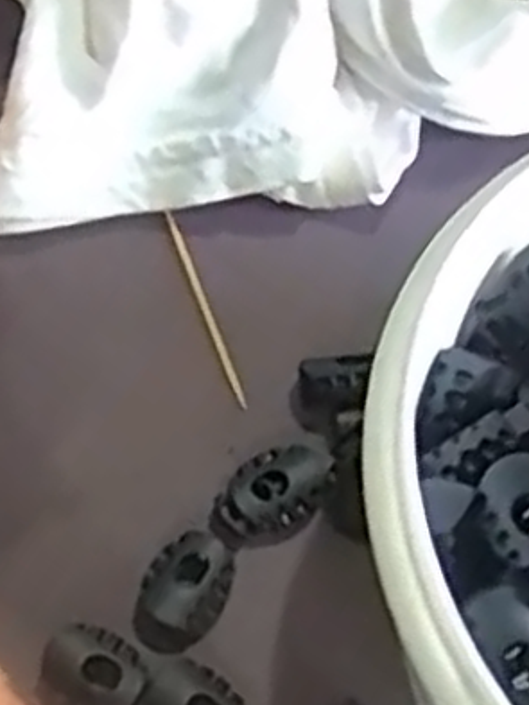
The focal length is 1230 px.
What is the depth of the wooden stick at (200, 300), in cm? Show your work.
Endpoints: (166, 213), (245, 411)
Real span ≈ 5.3 cm
Span in pixels = √((245 − 166)² + (411 − 213)²) = 213 px
Depth = focal length × real span / span in pixels = 1230 × 5.3 / 213 = 30.6 cm
